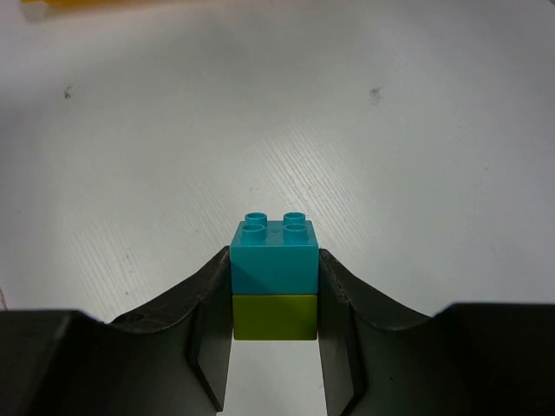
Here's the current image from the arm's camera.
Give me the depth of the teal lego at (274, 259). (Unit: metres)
Around 0.122 m.
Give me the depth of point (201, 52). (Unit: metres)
Around 0.407 m.
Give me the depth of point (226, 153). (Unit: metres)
Around 0.366 m.
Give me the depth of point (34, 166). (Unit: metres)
Around 0.370 m.
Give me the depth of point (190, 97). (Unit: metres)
Around 0.389 m.
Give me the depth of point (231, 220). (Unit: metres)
Around 0.343 m.
